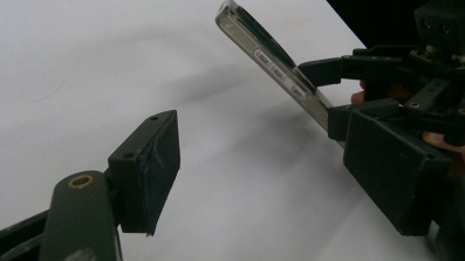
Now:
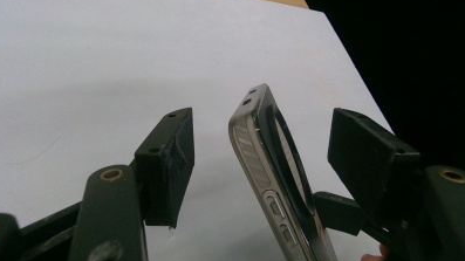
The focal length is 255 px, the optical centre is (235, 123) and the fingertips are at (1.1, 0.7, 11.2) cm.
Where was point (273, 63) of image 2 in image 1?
[246, 0]
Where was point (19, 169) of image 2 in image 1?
[40, 105]
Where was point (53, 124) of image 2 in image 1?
[59, 68]
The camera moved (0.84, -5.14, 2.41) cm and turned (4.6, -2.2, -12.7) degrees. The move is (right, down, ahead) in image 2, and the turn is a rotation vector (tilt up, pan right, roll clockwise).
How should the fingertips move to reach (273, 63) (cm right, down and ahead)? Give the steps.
In image 1: (246, 0)
Lens distortion: small
Without the rotation = (246, 0) rotated by (-4.6, 2.2, 12.7) degrees = (279, 30)
Disparity in y = 30 - 63 = -33 px
Pixels from centre = 30 - 123 = -93 px
Depth = (focal length · move down - pixels from centre · move ahead) / disparity = (255 · (-5.14) - (-93) · 2.41) / (-33) = (-1310.7 - (-224.13)) / (-33) = -1086.57 / (-33) = 32.9 cm
Right of the camera = (x - centre x) · depth / focal length = (273 - 235) · 32.9 / 255 = 4.9 cm
Down from the camera = (y - centre y) · depth / focal length = (63 - 123) · 32.9 / 255 = -7.7 cm
Offset = (right, down, depth) - fingertips = (4.9, -7.7, 32.9) - (1.1, 0.7, 11.2) = (3.8, -8.4, 21.7) cm
Between the fingers? no
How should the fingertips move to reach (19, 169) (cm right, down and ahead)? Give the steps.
In image 1: (40, 105)
Lens distortion: small
Without the rotation = (40, 105) rotated by (-4.6, 2.2, 12.7) degrees = (63, 86)
Disparity in y = 86 - 169 = -83 px
Pixels from centre = 86 - 123 = -37 px
Depth = (focal length · move down - pixels from centre · move ahead) / disparity = (255 · (-5.14) - (-37) · 2.41) / (-83) = (-1310.7 - (-89.17)) / (-83) = -1221.53 / (-83) = 14.7 cm
Right of the camera ≈ -12.6 cm
Down from the camera ≈ 2.7 cm
Offset = (right, down, depth) - fingertips = (-12.6, 2.7, 14.7) - (1.1, 0.7, 11.2) = (-13.7, 2.0, 3.5) cm
Between the fingers? no
